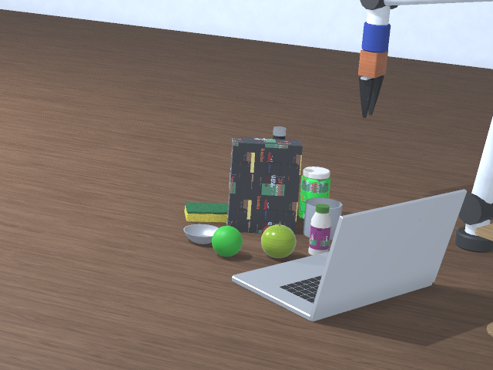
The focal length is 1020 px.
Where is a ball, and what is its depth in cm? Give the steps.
Pixel: (226, 241)
Opposite edges: (212, 241), (242, 241)
Apparent size = 242 - 212 = 30 px
Physical size: about 6.4 cm
Depth = focal length * physical size / apparent size = 1020 * 6.4 / 30 = 217.6 cm
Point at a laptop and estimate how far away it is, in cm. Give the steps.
Pixel: (364, 259)
Opposite edges: (252, 291), (452, 230)
Apparent size = sqrt((452 - 252)^2 + (291 - 230)^2) = 209 px
Physical size: about 42.6 cm
Depth = focal length * physical size / apparent size = 1020 * 42.6 / 209 = 207.9 cm
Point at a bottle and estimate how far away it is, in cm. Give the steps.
Pixel: (320, 230)
Opposite edges: (318, 253), (322, 203)
Apparent size = sqrt((322 - 318)^2 + (253 - 203)^2) = 50 px
Physical size: about 11.1 cm
Depth = focal length * physical size / apparent size = 1020 * 11.1 / 50 = 226.4 cm
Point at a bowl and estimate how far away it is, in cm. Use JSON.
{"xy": [200, 233], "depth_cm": 231.0}
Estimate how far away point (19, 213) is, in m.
2.39
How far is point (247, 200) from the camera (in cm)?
234.0
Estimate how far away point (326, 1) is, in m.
5.17
